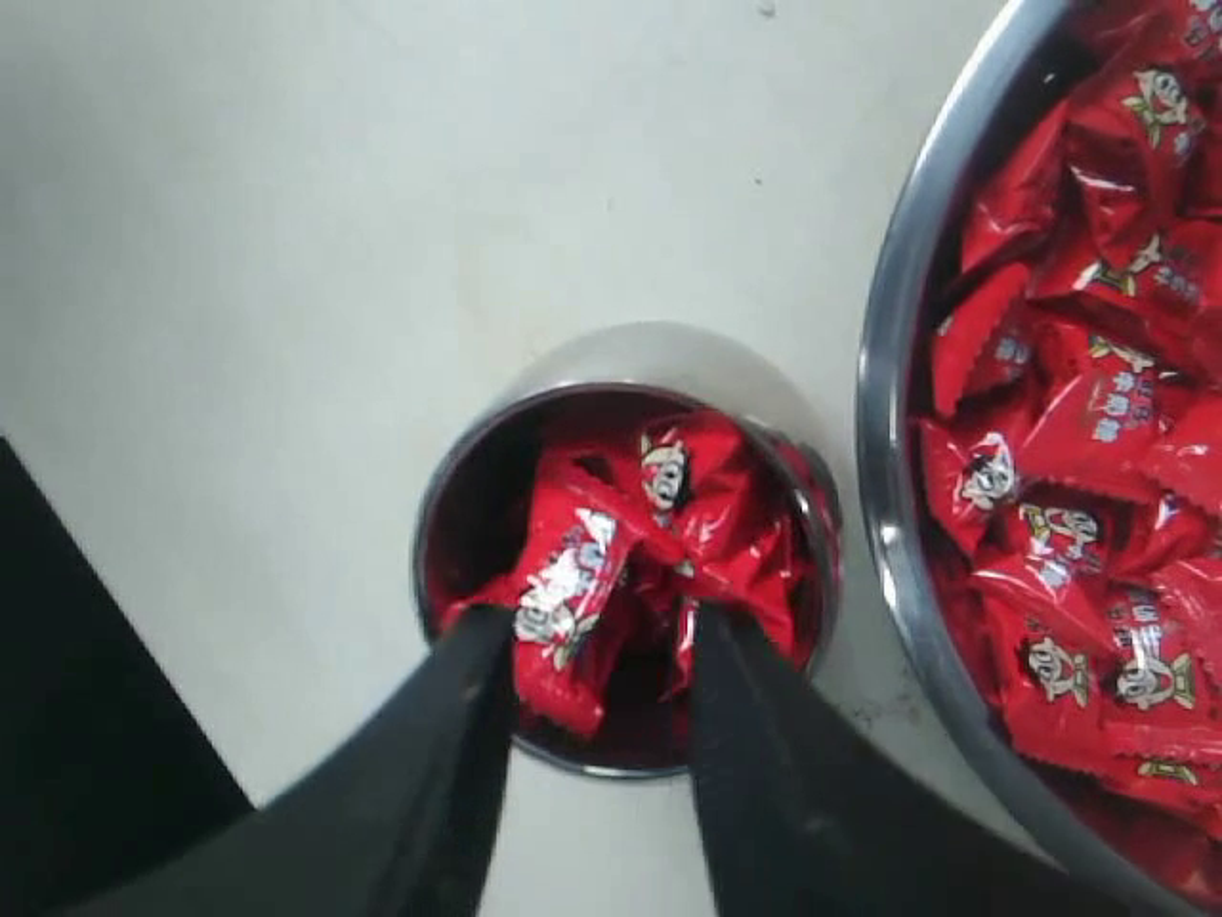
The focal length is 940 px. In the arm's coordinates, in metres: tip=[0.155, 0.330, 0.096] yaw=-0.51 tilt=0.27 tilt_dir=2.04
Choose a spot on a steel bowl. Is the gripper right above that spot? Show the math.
Steel bowl: pixel (1024, 65)
Where the gripper would land: (651, 567)
Error right in the picture ≈ 0.055 m
Error up in the picture ≈ 0.082 m
Picture right, in the arm's axes = (cos(yaw), sin(yaw)) = (cos(-0.51), sin(-0.51)) = (0.873, -0.488)
Picture up, in the arm's axes = (-sin(yaw), cos(yaw)) = (0.488, 0.873)
Move = error right · picture right + error up · picture up = 0.055 · (0.873, -0.488) + 0.082 · (0.488, 0.873) = (0.088, 0.045) m
Target = tip + move = (0.155, 0.330) + (0.088, 0.045) = (0.243, 0.375) m
Distance to move = √(0.088² + 0.045²) = 0.099 m
Lined up (within 0.02 m)? 0.099 ≥ 0.02, so no
